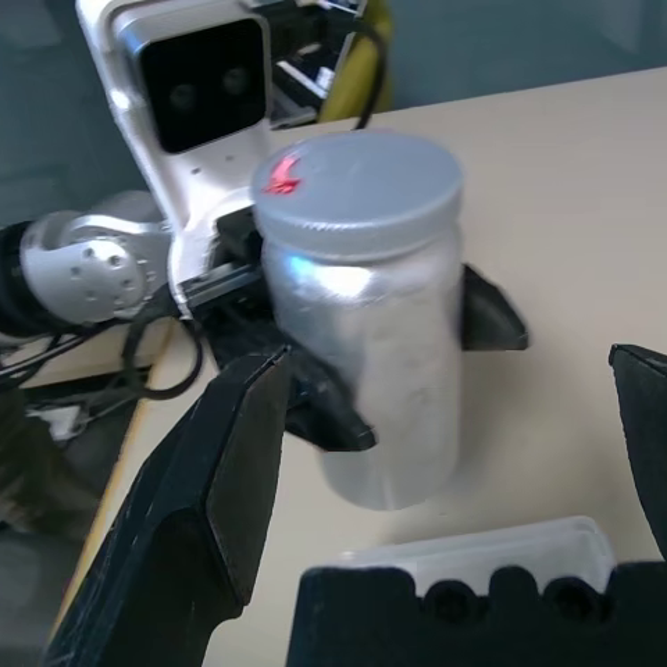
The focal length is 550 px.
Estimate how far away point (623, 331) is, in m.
0.328
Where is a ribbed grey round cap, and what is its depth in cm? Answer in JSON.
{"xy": [307, 198], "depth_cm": 13.4}
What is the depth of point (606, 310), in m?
0.344
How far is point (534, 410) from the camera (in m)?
0.295
